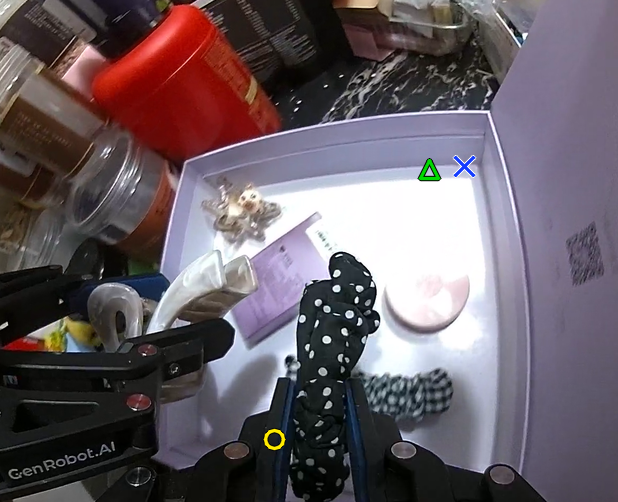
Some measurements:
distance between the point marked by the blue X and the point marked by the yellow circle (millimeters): 216
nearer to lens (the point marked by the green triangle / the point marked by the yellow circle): point marked by the yellow circle
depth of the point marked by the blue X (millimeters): 213
